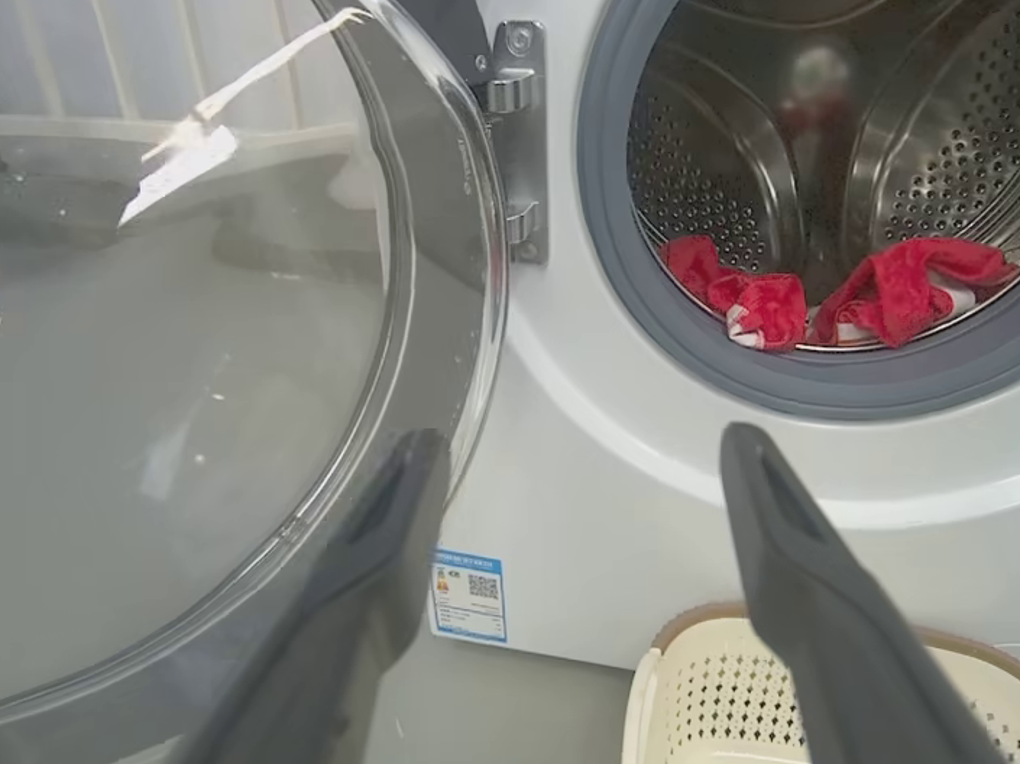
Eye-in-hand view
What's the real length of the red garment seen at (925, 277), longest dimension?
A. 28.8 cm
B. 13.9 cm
B
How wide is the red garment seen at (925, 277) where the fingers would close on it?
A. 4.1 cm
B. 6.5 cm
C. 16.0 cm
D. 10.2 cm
B
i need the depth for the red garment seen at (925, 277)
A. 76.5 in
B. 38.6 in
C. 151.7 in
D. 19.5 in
D
